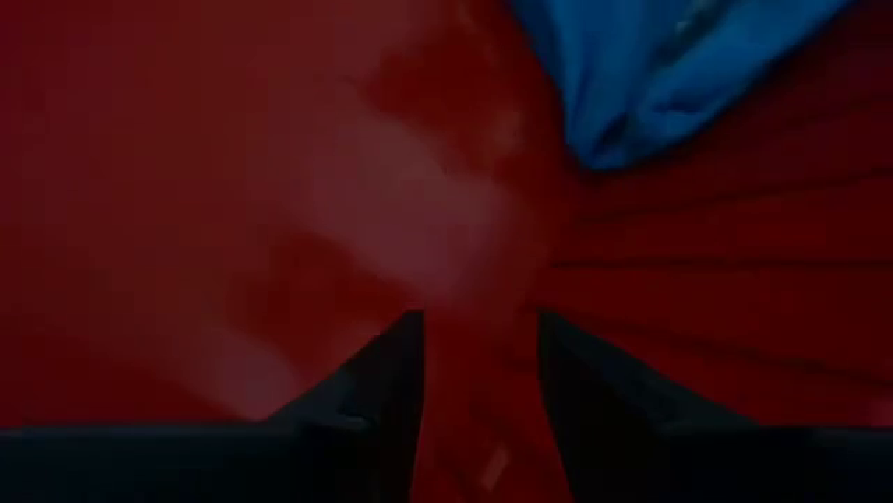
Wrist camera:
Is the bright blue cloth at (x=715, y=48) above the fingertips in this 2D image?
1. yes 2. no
1.
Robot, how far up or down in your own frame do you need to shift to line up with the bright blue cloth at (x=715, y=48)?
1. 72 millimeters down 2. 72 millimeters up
2.
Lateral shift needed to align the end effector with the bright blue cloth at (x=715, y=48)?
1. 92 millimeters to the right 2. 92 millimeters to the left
1.
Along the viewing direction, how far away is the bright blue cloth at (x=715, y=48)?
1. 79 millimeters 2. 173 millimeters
2.
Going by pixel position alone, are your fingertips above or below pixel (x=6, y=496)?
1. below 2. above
2.
